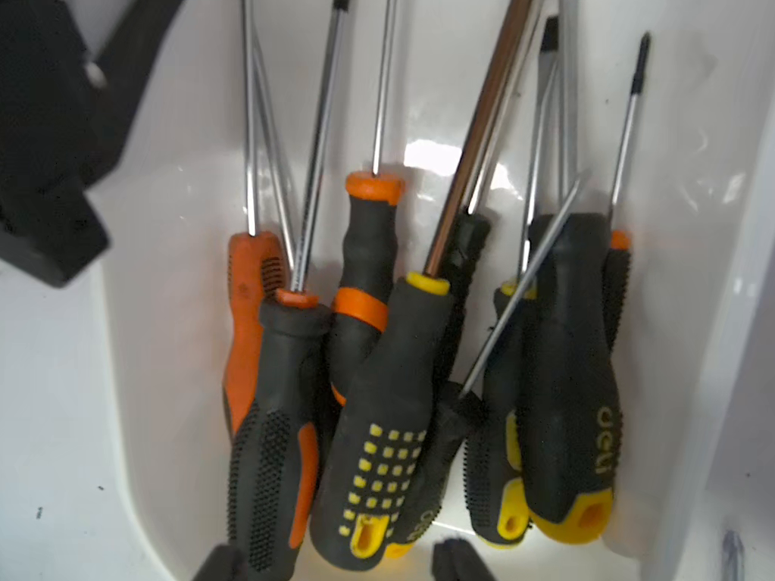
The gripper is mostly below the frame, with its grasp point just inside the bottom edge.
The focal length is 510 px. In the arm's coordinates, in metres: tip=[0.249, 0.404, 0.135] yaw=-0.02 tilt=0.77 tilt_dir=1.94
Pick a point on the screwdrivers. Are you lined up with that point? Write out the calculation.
Screwdrivers: at (372, 426)
Spot straight below the gripper: (427, 503)
Gap right in the image ≈ -0.011 m
Gap up in the image ≈ 0.025 m
Image right, in the arm's axes = (cos(yaw), sin(yaw)) = (cos(-0.02), sin(-0.02)) = (1.000, -0.020)
Image up, in the arm's axes = (-sin(yaw), cos(yaw)) = (0.020, 1.000)
Move = gap right · image right + gap up · image up = -0.011 · (1.000, -0.020) + 0.025 · (0.020, 1.000) = (-0.010, 0.025) m
Goal = tip + move = (0.249, 0.404) + (-0.010, 0.025) = (0.239, 0.429) m
Distance to move = √((-0.010)² + 0.025²) = 0.027 m
Lined up (within 0.02 m)? 0.027 ≥ 0.02, so no
